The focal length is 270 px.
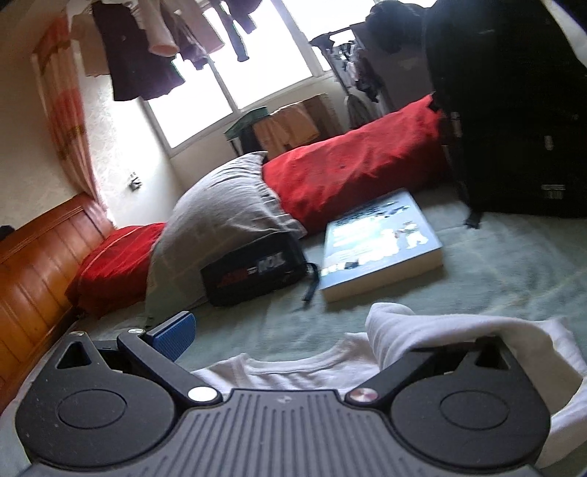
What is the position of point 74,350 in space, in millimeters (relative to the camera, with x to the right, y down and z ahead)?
(-66, 31, 63)

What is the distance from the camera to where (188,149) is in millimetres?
2327

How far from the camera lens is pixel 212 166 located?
2.349m

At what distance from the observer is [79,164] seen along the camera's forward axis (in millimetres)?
1240

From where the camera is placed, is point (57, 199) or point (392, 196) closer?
point (392, 196)

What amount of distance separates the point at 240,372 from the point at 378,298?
20.1 cm

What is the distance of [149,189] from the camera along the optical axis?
2052 mm

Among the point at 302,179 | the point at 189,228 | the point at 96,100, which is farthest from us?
the point at 96,100

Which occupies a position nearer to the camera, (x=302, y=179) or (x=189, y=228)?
(x=189, y=228)

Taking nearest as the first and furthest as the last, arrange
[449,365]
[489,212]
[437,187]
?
[449,365], [489,212], [437,187]

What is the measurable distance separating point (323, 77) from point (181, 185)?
1.639 meters

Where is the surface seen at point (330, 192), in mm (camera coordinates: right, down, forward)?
(107, -138, 617)

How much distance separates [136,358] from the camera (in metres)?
0.068

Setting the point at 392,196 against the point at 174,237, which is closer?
the point at 392,196

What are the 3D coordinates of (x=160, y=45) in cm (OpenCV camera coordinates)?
(-62.3, -104.1, 97.8)

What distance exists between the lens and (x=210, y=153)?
7.536ft

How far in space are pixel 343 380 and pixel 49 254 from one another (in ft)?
4.771

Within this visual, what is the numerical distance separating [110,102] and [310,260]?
2360 mm

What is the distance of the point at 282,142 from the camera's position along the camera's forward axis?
157.2 centimetres

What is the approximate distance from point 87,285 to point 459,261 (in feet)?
3.618

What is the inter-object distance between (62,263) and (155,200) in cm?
114.6

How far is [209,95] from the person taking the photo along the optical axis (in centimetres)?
210.7

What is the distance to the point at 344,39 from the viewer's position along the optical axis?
1.281 metres
